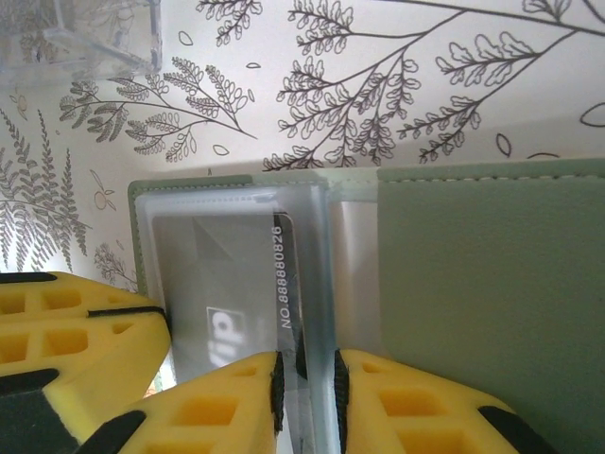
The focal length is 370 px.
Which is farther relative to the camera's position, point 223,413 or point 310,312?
point 310,312

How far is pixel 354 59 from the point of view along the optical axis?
0.290 feet

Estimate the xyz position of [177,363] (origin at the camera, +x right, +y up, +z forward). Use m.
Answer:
(-0.044, -0.047, 0.127)

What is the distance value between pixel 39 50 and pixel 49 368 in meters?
0.145

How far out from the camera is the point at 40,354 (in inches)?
3.60

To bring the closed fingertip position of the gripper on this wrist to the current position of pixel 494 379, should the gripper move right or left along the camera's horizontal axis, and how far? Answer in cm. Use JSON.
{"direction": "right", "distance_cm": 3.5}

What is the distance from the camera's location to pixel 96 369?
9.3cm

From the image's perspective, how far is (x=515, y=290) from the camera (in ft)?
0.214

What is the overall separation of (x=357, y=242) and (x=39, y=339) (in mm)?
86

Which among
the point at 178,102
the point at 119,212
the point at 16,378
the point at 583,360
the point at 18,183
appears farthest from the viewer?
the point at 18,183

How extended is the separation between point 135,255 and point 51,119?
0.082 metres

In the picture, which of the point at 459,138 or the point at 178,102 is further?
the point at 178,102

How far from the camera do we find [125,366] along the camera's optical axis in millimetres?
103

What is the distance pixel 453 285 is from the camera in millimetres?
72

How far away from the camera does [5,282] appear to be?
0.112 metres

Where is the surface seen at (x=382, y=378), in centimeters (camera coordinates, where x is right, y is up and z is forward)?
(1.5, -3.1, 7.4)

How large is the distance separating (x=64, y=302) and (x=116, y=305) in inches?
0.73

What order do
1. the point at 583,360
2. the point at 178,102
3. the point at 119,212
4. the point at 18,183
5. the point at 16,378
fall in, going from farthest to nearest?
1. the point at 18,183
2. the point at 119,212
3. the point at 178,102
4. the point at 16,378
5. the point at 583,360

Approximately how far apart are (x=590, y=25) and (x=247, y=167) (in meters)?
0.085

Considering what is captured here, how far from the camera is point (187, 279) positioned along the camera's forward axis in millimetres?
115

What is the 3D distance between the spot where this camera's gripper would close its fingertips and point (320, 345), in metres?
0.006

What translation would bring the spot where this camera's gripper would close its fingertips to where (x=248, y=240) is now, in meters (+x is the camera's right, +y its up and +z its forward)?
(-0.017, 0.032, 0.006)

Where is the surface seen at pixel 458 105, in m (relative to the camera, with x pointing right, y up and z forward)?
(0.033, 0.026, 0.078)

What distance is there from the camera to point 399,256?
3.09 inches

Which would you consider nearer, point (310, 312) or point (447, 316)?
point (447, 316)

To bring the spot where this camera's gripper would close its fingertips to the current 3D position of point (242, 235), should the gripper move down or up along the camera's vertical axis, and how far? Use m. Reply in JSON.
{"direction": "up", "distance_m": 0.033}

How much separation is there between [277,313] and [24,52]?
0.569 feet
